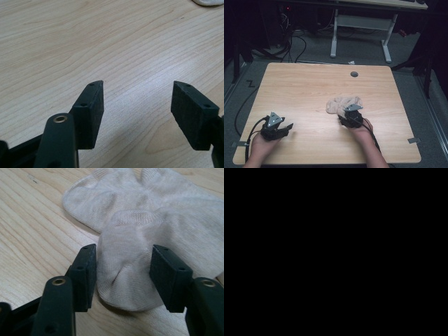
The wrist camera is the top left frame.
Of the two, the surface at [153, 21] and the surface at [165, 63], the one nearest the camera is the surface at [165, 63].
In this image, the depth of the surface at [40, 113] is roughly 14.7 cm.
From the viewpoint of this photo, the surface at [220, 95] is 13.7 cm away.
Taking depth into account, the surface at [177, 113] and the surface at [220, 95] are 7.7 cm apart.
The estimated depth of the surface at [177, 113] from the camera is 9.2 cm.
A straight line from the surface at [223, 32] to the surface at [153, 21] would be 8.8 cm long.
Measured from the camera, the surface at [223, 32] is 18.0 cm away.
